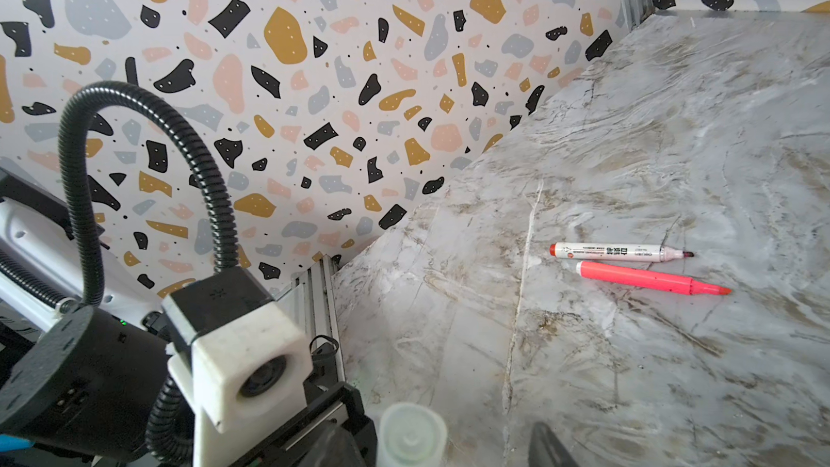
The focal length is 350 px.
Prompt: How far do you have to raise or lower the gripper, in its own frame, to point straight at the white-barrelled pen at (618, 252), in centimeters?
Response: 8 down

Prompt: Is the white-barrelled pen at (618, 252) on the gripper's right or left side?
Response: right

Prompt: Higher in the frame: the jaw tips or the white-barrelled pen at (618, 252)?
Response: The white-barrelled pen at (618, 252).

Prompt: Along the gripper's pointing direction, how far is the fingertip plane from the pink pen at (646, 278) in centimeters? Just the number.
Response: 21

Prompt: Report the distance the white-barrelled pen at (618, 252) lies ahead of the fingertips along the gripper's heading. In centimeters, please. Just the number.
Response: 24

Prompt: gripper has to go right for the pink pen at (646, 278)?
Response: Yes.

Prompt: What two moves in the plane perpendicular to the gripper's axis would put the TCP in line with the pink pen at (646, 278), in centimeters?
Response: 19 right, 8 down

